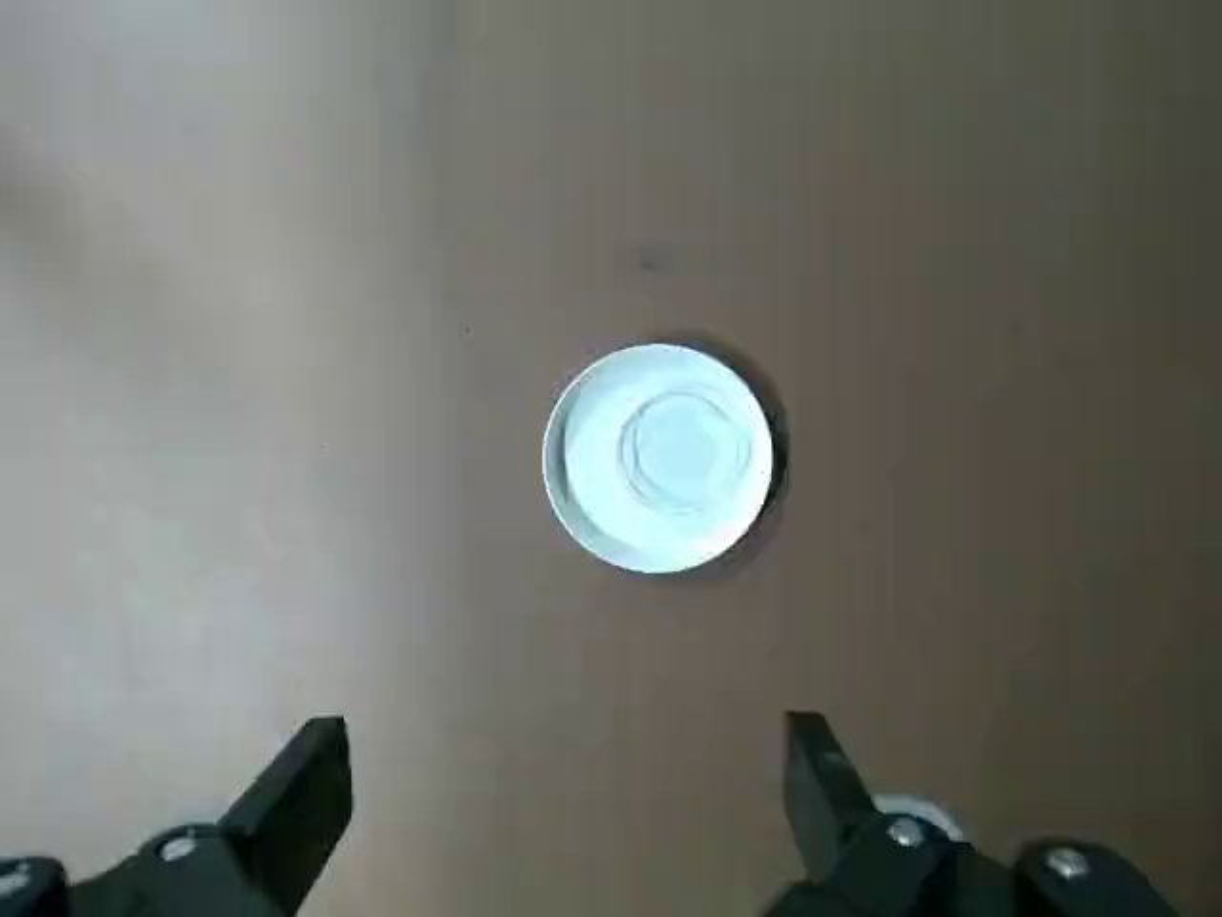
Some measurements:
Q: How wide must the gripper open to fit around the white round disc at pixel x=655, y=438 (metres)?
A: about 0.185 m
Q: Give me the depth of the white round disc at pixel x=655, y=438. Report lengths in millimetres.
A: about 607 mm
